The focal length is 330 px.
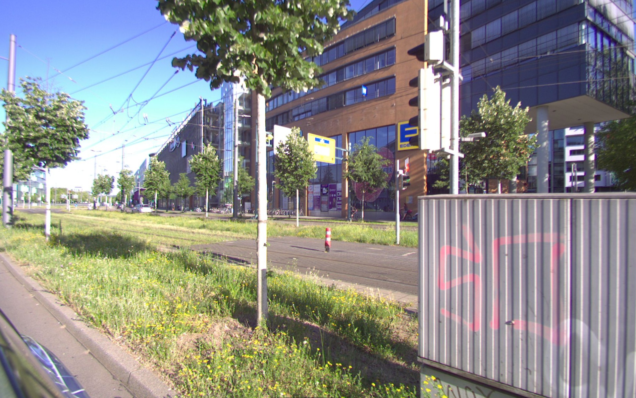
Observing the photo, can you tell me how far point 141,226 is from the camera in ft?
83.2

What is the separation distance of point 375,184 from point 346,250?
19487 mm

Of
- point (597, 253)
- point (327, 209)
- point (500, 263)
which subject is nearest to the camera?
point (500, 263)

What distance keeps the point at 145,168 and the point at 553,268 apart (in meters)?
37.1

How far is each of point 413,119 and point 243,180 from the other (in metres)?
41.7

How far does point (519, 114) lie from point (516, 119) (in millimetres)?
391

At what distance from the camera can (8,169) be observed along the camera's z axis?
16263 millimetres

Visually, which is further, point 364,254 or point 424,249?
point 424,249

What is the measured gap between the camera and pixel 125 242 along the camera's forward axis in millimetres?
11536

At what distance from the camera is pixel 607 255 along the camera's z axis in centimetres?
1037

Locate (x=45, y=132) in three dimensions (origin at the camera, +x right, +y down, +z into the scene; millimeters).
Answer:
(-8658, -2047, 10680)

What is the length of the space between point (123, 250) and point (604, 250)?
15746 millimetres

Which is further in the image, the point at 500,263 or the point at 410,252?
the point at 410,252

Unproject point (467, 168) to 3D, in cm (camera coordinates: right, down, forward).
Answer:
(1183, -213, 2527)

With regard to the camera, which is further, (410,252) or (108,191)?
(108,191)

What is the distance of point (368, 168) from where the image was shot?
100ft

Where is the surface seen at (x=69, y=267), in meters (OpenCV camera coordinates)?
(-4.66, 1.29, 6.32)

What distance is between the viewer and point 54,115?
11416 millimetres

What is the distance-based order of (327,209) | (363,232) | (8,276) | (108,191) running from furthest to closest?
(108,191) > (327,209) > (363,232) > (8,276)

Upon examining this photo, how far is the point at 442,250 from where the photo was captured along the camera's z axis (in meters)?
12.1

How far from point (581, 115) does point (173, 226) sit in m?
37.5

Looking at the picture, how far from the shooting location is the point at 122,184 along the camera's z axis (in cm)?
4319

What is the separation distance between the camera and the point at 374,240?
1466 centimetres
